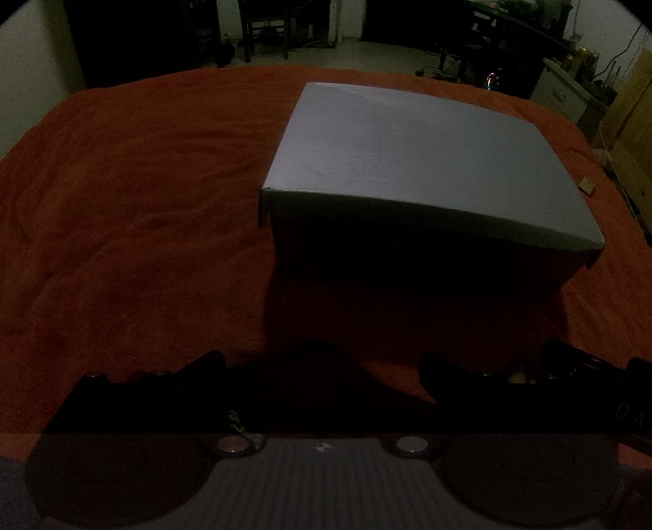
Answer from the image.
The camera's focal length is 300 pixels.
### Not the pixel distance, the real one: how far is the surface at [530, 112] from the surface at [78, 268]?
Approx. 40.6 inches.

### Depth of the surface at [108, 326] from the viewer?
Approx. 10.5 inches.

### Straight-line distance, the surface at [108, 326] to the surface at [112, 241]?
Approx. 4.7 inches.

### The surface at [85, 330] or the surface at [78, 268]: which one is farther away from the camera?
The surface at [78, 268].

